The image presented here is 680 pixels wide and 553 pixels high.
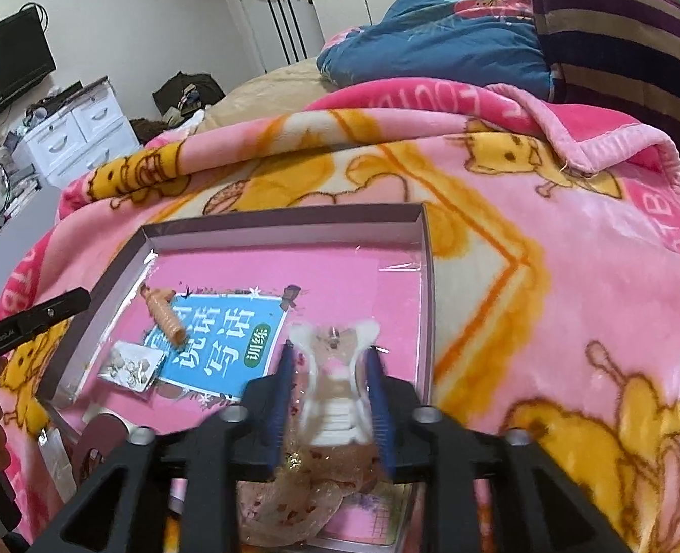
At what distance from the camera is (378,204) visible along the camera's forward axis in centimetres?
23.7

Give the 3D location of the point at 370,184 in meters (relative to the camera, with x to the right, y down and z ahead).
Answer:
(0.033, -0.098, 0.320)

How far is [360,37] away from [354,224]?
19.97 inches

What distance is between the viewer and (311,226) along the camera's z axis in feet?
0.858

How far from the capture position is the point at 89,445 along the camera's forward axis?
0.111 m

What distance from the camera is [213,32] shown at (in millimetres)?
2021

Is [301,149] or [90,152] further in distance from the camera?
[90,152]

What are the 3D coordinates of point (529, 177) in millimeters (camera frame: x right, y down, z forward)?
(200, -104, 270)

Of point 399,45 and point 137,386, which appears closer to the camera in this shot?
point 137,386

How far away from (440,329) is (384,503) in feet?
0.375

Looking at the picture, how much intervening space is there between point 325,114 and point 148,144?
43.5 centimetres

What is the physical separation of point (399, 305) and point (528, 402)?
0.360 feet

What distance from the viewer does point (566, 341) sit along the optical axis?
160 mm

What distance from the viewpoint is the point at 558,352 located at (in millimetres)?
158

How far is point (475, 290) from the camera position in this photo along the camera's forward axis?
0.208 metres

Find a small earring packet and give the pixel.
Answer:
[130,366]

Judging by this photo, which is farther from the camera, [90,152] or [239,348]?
[90,152]

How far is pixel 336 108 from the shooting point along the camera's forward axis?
0.390 m
